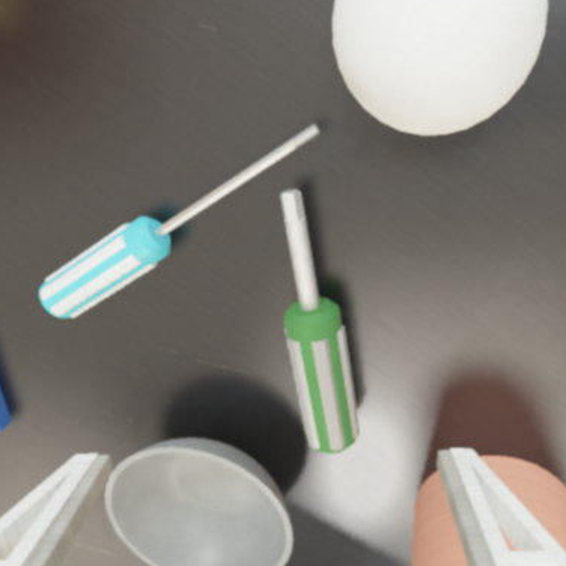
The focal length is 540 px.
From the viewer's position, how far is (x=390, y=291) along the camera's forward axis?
0.214 metres

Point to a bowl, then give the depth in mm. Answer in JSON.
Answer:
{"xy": [200, 514], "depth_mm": 290}

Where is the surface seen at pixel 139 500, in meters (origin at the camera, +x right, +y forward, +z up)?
(-0.073, 0.278, -0.111)

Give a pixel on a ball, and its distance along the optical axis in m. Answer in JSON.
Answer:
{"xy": [440, 15], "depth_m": 0.122}

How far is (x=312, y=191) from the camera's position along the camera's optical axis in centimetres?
20.5

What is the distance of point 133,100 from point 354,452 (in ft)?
0.589

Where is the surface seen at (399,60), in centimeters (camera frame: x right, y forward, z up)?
(2.8, 13.0, 5.3)

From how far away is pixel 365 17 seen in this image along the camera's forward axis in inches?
5.16

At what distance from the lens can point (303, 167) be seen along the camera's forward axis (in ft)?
0.664

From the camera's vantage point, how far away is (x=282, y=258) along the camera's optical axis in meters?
0.220

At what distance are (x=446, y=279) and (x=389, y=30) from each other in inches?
4.13

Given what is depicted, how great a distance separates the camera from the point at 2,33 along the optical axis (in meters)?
0.211

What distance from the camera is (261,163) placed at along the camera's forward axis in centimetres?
19.4

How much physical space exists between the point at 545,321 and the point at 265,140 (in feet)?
0.421

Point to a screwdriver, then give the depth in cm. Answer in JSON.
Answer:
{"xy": [318, 346], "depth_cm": 20.5}

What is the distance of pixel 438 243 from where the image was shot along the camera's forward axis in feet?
0.659
